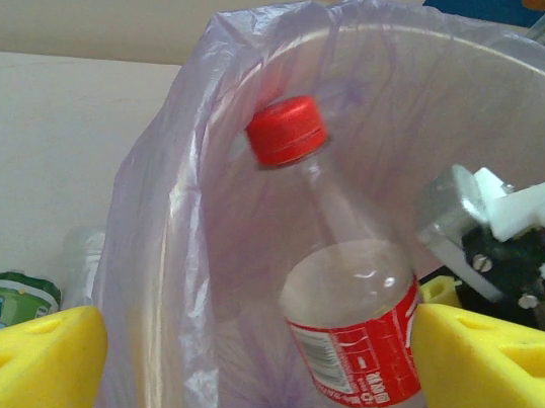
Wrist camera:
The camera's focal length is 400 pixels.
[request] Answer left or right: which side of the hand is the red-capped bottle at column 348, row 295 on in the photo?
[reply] right
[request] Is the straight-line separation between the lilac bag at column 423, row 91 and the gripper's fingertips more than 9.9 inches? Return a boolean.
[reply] false
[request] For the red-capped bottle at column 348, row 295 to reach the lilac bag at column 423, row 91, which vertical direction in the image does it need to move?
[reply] up
